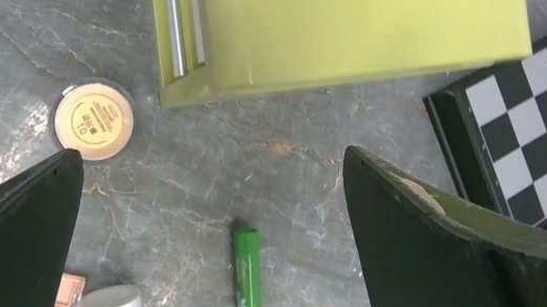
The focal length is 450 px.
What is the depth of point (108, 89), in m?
0.317
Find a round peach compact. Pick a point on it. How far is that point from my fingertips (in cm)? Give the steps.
Where the fingertips would meet: at (211, 159), depth ≈ 14.9 cm
Round peach compact: at (94, 122), depth ≈ 31.3 cm
Forward = object depth - fingertip depth = 31.3 - 14.9 = 16.4 cm
Right of the fingertips ≈ -8.3 cm
Down from the fingertips ≈ -0.5 cm
Distance = sqrt(forward^2 + right^2 + down^2) = sqrt(16.4^2 + (-8.3)^2 + (-0.5)^2) = 18.4 cm
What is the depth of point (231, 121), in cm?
36.8
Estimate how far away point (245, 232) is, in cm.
34.9
